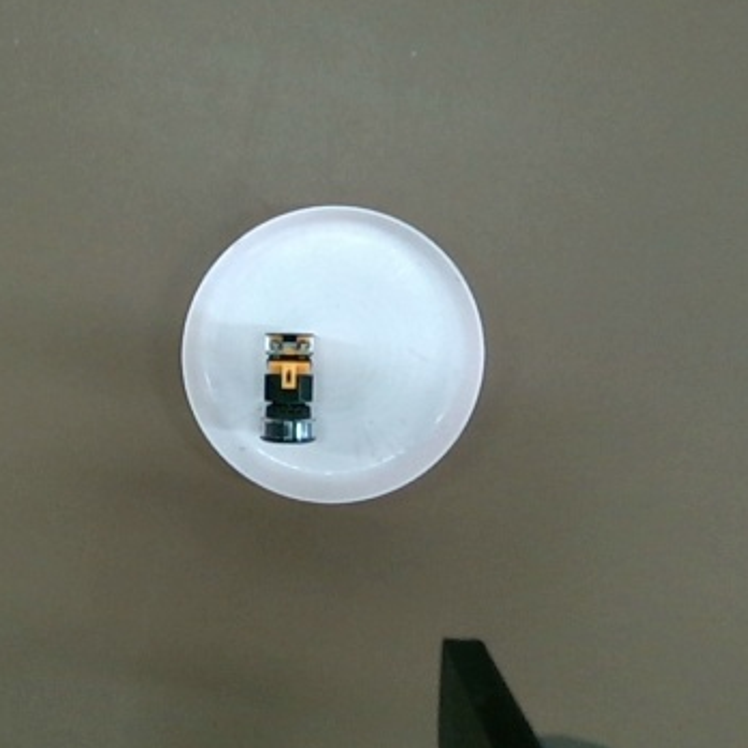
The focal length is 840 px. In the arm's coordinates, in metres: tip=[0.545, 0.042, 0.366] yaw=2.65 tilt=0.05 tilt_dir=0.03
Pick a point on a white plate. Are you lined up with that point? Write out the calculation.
White plate: at (347, 276)
Going straight down, the gripper lands at: (263, 368)
Error right in the image: about 0.052 m
Error up in the image: about 0.057 m
Image right, in the arm's axes = (cos(yaw), sin(yaw)) = (cos(2.65), sin(2.65)) = (-0.882, 0.472)
Image up, in the arm's axes = (-sin(yaw), cos(yaw)) = (-0.472, -0.882)
Move = error right * image right + error up * image up = 0.052 * (-0.882, 0.472) + 0.057 * (-0.472, -0.882) = (-0.073, -0.026) m
Target = tip + move = (0.545, 0.042) + (-0.073, -0.026) = (0.472, 0.016) m
Distance to move = sqrt((-0.073)^2 + (-0.026)^2) = 0.077 m
Lined up (within 0.02 m)? 0.077 >= 0.02, so no
